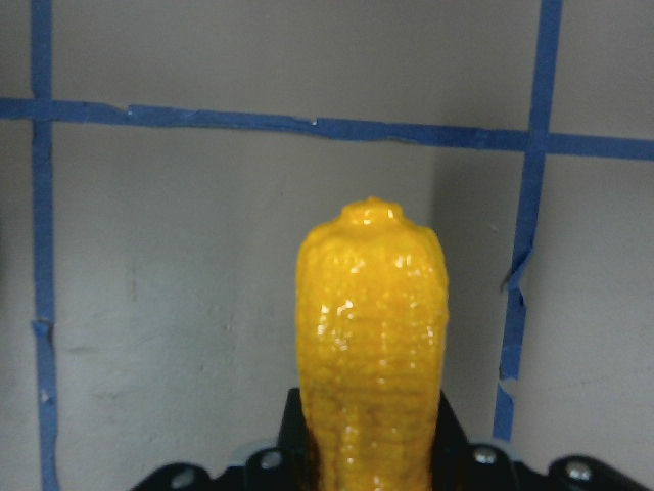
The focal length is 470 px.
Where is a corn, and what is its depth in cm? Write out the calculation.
Pixel: (373, 339)
Edges: (296, 344), (445, 344)
Size in pixels = 445 - 296 = 149 px
Real size: about 4.1 cm
Depth = focal length * real size / size in pixels = 470 * 4.1 / 149 = 12.9 cm
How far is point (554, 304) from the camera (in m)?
0.240
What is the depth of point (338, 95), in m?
0.227
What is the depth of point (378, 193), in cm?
23.3
